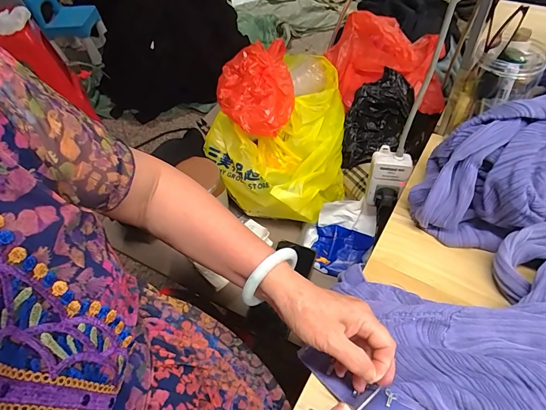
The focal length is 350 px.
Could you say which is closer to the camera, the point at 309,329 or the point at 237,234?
the point at 309,329

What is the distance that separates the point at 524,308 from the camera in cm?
34.2

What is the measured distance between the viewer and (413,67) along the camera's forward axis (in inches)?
28.93

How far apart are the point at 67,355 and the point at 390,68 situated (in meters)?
0.73

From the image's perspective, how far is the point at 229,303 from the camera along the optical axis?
2.024 ft

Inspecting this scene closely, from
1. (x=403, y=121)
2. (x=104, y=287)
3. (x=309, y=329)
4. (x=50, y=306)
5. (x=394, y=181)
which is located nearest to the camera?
(x=50, y=306)

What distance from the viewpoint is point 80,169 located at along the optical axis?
0.28 metres

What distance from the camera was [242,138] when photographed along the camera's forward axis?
25.83 inches

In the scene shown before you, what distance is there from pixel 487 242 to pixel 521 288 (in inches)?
2.77

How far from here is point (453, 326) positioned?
0.35m

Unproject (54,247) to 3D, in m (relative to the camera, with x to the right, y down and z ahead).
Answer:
(-0.149, 0.029, 0.240)

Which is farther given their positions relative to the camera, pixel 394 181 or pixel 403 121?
pixel 403 121

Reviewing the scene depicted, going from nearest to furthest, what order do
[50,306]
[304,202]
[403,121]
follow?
[50,306]
[304,202]
[403,121]

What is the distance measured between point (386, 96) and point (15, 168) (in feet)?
2.12

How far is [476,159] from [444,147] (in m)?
0.05

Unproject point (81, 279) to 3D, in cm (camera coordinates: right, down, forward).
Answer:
(-14.1, 5.5, 25.9)

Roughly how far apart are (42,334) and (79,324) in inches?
1.05

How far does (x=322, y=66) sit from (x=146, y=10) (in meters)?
1.77

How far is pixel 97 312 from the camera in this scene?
0.885 feet

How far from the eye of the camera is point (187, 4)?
195.2cm

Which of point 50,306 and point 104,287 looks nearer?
point 50,306

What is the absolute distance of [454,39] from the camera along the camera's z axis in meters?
1.00

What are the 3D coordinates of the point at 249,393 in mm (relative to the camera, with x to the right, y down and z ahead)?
(-29, 229, 429)
